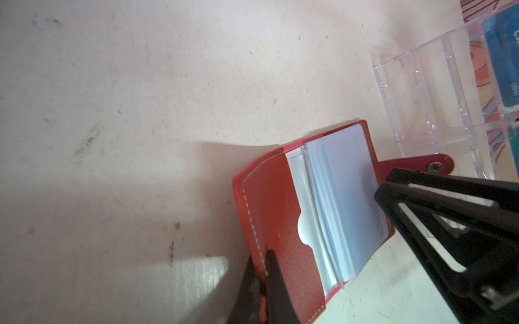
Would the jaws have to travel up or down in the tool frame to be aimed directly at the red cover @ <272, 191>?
up
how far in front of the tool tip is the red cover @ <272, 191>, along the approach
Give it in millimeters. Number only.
17
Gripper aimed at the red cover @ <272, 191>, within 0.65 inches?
No.
